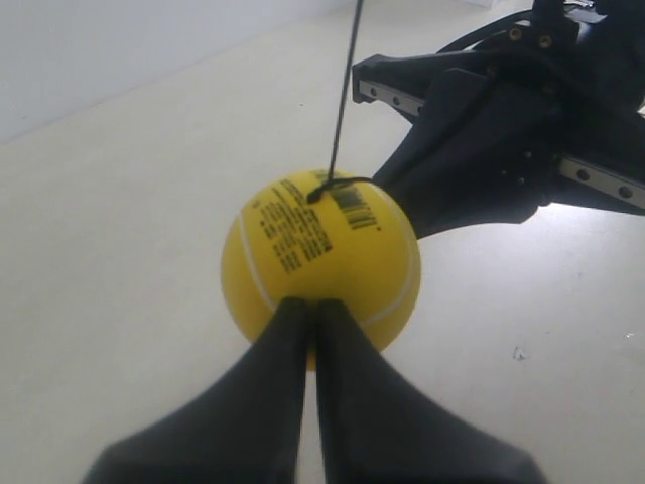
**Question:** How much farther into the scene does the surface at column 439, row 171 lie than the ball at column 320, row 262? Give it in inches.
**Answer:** 2.5 inches.

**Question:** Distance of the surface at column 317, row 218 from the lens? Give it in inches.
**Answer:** 5.4 inches.

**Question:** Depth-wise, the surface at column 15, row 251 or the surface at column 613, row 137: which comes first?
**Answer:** The surface at column 613, row 137.

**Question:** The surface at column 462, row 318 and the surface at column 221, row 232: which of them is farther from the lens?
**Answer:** The surface at column 221, row 232.

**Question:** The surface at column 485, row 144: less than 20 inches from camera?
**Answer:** Yes.

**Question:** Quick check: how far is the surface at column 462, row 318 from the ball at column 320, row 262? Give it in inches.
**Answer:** 9.7 inches.

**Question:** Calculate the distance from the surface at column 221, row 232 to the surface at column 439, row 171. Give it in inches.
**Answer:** 9.9 inches.

